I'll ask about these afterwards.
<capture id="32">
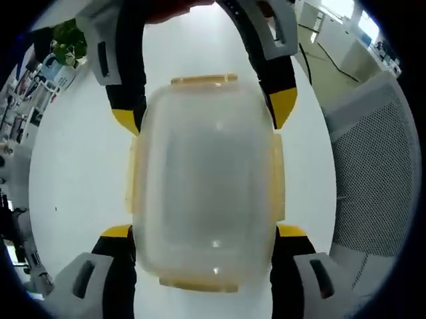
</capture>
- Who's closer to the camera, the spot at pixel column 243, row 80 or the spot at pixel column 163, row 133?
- The spot at pixel column 163, row 133.
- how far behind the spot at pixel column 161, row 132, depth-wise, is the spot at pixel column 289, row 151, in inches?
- Approximately 0.9 inches.
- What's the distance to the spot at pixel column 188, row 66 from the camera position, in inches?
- Approximately 8.6 inches.
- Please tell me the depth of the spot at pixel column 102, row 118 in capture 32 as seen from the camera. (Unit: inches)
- Approximately 8.6 inches.
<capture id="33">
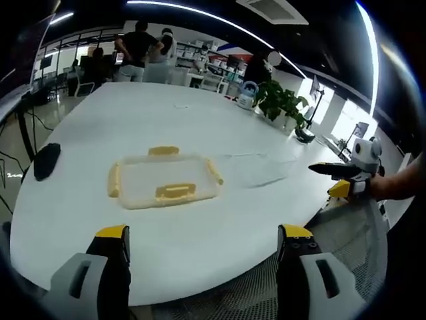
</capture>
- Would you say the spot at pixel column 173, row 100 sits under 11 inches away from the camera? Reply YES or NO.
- NO.
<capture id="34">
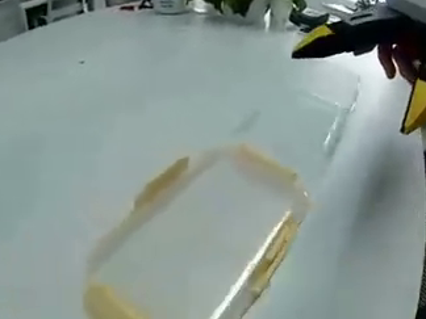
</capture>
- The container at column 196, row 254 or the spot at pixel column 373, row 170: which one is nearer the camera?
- The container at column 196, row 254.
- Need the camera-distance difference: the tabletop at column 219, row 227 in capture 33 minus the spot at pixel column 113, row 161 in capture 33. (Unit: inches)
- Approximately -1.3 inches.
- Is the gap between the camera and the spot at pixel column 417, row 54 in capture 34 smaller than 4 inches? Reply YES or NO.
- NO.
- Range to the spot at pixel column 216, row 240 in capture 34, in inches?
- Approximately 7.8 inches.
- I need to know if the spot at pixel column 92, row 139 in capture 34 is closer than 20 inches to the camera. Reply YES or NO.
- YES.
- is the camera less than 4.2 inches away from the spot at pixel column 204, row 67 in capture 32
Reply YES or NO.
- NO.
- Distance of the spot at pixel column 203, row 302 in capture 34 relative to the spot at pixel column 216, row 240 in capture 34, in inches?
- Approximately 1.9 inches.
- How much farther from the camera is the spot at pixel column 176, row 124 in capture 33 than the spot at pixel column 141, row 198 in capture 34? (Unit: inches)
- 7.5 inches.
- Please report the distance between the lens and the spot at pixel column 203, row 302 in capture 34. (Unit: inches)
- Approximately 6.3 inches.
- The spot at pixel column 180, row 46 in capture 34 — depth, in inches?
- Approximately 21.1 inches.
